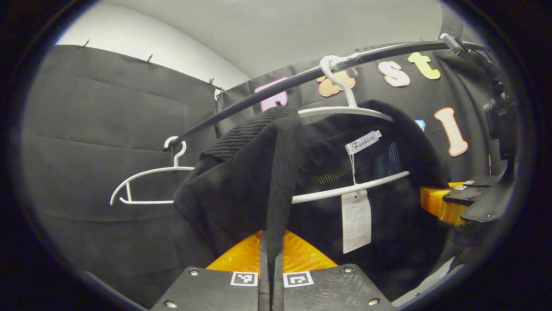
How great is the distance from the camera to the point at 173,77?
94.9 cm

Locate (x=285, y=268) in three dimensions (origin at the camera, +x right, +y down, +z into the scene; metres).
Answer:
(0.006, 0.079, 0.081)

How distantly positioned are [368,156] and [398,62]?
0.94m

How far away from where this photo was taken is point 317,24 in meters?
1.45

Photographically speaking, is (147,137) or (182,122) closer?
(147,137)

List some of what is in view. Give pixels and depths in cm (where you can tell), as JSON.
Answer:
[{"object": "white hanger", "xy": [350, 109]}, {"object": "black garment", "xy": [227, 180], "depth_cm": 14.0}, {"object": "rail", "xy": [301, 80], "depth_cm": 24.4}]

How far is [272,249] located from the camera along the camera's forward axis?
98 mm

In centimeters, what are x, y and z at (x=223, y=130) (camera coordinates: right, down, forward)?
(-38.2, -20.5, 117.3)

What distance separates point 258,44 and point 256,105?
62.20 inches

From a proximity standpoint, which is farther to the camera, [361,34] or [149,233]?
[361,34]

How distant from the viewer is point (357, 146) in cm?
21.3

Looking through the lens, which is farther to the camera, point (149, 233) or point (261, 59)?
point (261, 59)

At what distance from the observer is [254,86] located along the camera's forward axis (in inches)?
45.99

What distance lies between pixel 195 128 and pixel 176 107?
78.9cm

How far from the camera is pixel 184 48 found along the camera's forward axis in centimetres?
140.3

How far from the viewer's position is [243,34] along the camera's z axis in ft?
5.45

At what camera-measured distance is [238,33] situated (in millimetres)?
1639

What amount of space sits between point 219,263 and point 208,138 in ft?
3.81
